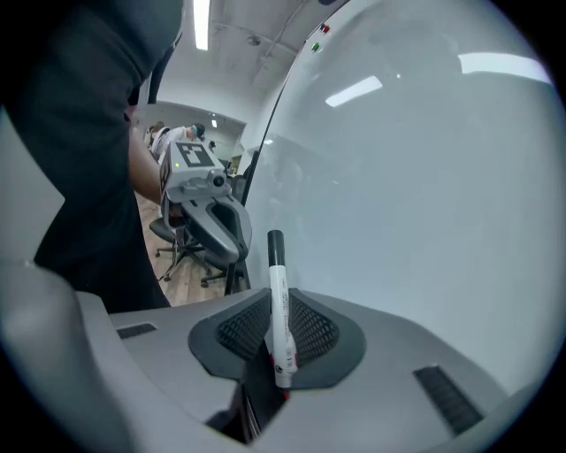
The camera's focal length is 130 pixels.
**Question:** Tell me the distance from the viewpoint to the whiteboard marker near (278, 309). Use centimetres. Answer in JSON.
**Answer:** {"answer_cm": 11.0}

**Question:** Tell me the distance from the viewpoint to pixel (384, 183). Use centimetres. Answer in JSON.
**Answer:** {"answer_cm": 7.5}

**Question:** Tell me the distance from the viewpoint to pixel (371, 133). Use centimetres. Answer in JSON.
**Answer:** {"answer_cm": 8.4}

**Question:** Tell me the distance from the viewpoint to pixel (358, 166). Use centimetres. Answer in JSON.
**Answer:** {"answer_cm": 9.5}

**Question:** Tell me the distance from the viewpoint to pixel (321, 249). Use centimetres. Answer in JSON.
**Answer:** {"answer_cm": 12.1}

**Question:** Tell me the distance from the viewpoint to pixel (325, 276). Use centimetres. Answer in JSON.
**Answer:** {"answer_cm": 10.9}

